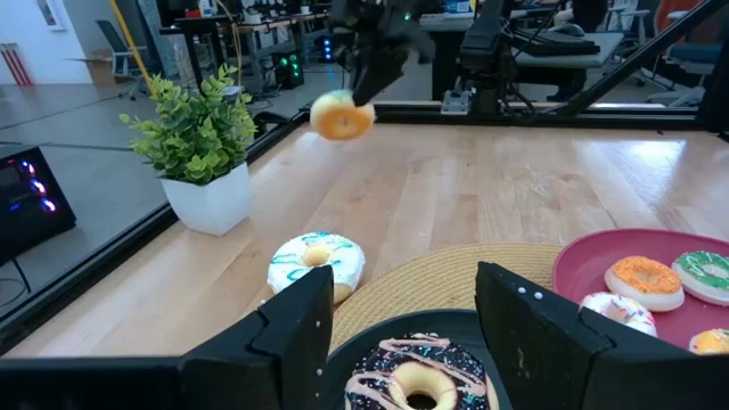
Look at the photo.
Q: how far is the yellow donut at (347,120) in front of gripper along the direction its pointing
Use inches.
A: Close to 15.8 inches.
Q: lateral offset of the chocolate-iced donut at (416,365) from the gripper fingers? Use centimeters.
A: Roughly 1.9 centimeters right for the chocolate-iced donut at (416,365).
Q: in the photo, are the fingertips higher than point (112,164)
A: No.
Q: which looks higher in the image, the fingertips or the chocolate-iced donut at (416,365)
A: In the image, the fingertips appear higher than the chocolate-iced donut at (416,365).
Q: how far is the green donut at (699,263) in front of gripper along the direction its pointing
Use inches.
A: About 6.5 inches.
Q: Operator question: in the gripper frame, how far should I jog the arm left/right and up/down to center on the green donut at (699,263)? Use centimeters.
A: The alignment correction needed for the green donut at (699,263) in the gripper's frame is 25.5 centimeters right and 8.5 centimeters down.
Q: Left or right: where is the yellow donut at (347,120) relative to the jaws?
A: Left, that's it.
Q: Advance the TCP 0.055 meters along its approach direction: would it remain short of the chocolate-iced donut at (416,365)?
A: Yes.
